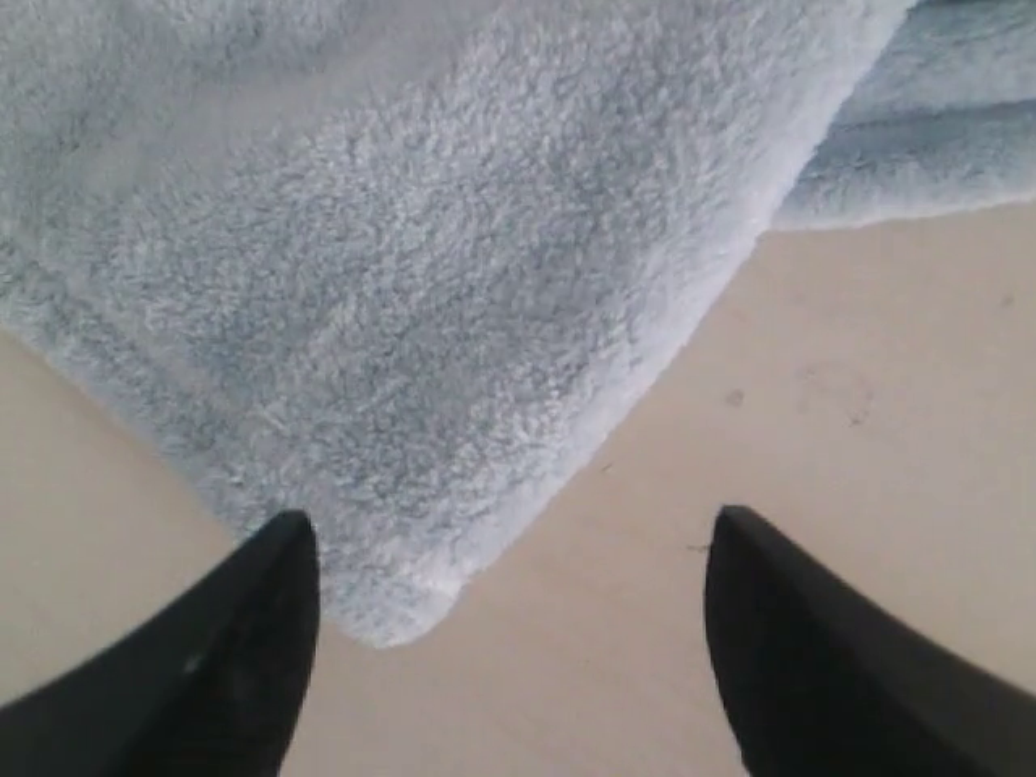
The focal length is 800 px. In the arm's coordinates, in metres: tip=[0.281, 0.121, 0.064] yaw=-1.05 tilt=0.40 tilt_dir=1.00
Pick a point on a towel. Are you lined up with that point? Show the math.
Towel: pixel (373, 254)
Where the gripper would land: (558, 498)
Gap right in the picture ≈ -0.046 m
Gap up in the picture ≈ 0.055 m
Picture right, in the arm's axes = (cos(yaw), sin(yaw)) = (cos(-1.05), sin(-1.05)) = (0.498, -0.867)
Picture up, in the arm's axes = (-sin(yaw), cos(yaw)) = (0.867, 0.498)
Move = gap right × picture right + gap up × picture up = -0.046 × (0.498, -0.867) + 0.055 × (0.867, 0.498) = (0.025, 0.067) m
New position = tip + move = (0.281, 0.121) + (0.025, 0.067) = (0.306, 0.188) m
Distance to move = √(0.025² + 0.067²) = 0.072 m
Lined up (within 0.02 m)? 0.072 ≥ 0.02, so no
